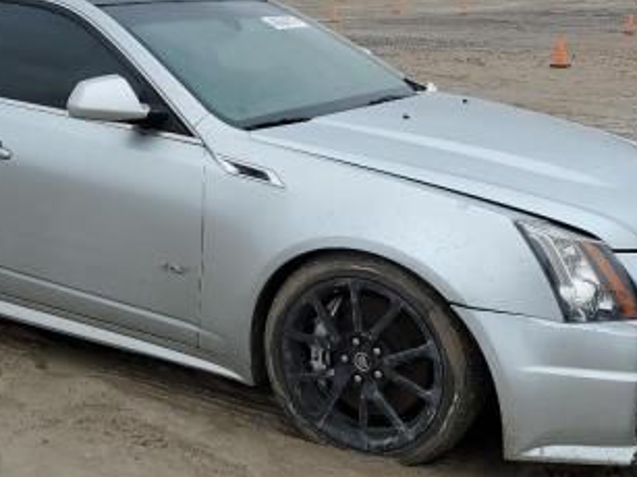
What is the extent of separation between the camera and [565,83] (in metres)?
15.1

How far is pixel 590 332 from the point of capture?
3.40m

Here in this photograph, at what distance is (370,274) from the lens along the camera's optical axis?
144 inches

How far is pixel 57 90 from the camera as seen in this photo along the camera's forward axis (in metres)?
4.44

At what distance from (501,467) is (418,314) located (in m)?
0.62

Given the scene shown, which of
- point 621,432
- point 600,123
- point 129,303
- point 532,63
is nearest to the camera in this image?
point 621,432

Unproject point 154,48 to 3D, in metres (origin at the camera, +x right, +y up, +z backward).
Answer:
(-0.61, 0.71, -4.33)

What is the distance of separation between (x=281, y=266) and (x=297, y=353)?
0.98 ft

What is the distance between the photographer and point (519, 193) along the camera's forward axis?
3.62m

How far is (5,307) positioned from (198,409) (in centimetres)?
95

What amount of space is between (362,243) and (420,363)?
0.42m

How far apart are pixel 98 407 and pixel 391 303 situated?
123cm

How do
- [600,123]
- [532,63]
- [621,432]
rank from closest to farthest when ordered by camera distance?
1. [621,432]
2. [600,123]
3. [532,63]

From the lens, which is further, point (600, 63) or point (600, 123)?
point (600, 63)

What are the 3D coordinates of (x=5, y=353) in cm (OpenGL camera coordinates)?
(-128, -47, -471)

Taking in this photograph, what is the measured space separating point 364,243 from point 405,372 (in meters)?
0.43

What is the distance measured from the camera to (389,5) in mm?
43969

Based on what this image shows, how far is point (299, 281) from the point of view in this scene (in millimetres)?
3793

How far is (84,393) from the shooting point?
14.2 feet

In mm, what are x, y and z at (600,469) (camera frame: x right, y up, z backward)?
(903, -742, -3822)

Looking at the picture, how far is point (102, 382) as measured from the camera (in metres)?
4.44

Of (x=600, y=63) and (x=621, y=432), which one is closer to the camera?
(x=621, y=432)
